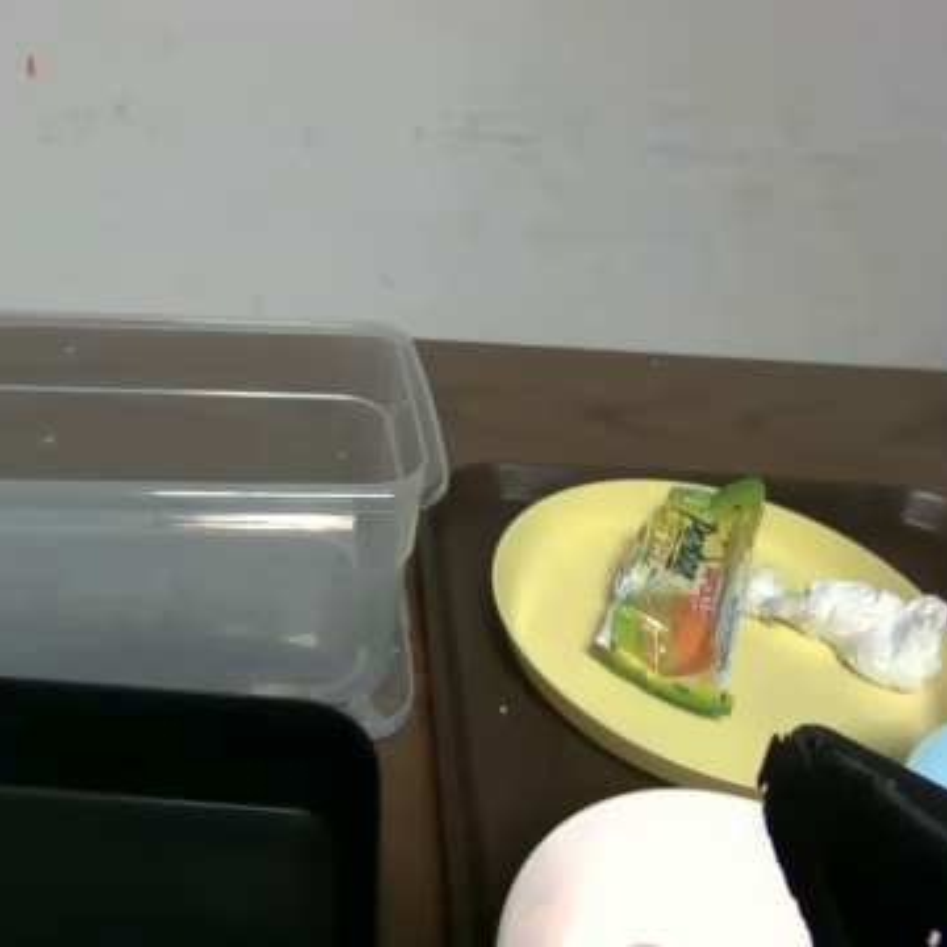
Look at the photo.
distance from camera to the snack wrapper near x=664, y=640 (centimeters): 34.3
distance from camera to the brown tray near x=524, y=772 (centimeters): 29.6
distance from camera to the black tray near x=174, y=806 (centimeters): 27.6
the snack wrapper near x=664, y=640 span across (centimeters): 5.0
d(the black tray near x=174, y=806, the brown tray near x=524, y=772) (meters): 0.119
